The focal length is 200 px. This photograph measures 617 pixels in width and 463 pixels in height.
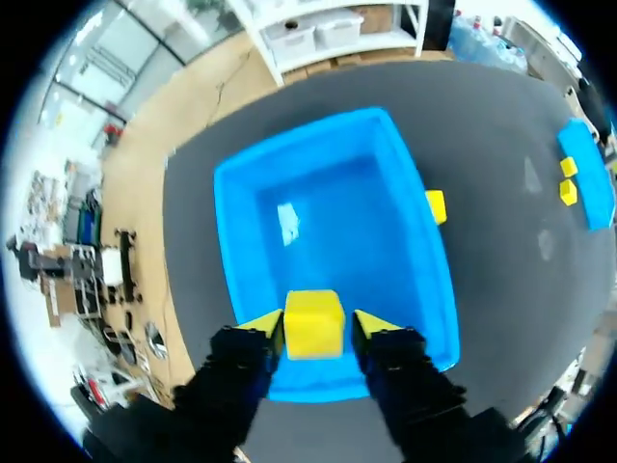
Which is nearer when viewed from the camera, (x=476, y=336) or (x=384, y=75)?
(x=476, y=336)

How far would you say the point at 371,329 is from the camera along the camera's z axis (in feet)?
0.288

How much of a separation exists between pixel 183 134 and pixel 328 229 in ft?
5.872

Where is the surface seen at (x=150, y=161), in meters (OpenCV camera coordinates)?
(-1.625, -0.723, 1.373)

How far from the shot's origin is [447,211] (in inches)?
7.57

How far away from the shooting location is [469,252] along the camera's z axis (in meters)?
0.181

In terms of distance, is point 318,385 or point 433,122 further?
point 433,122

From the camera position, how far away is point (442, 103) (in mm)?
205

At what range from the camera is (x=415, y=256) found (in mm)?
177

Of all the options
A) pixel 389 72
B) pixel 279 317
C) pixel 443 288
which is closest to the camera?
pixel 279 317

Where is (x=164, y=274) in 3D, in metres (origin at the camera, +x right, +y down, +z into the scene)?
(-1.206, 0.302, 1.239)

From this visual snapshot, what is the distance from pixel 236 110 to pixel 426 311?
15.21 inches

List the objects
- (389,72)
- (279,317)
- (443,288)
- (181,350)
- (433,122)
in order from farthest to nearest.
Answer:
(181,350)
(389,72)
(433,122)
(443,288)
(279,317)

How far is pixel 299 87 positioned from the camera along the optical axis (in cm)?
25.1

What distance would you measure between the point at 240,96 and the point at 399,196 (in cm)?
158.6

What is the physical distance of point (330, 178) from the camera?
0.220 metres

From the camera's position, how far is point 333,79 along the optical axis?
0.793 feet

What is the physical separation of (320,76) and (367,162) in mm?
178

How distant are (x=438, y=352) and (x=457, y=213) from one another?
0.488 ft

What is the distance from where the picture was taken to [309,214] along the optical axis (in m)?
0.221

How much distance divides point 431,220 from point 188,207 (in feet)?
1.032

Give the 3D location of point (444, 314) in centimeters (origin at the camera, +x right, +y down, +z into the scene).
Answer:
(9.8, 6.1, 12.6)

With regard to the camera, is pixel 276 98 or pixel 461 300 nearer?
pixel 461 300
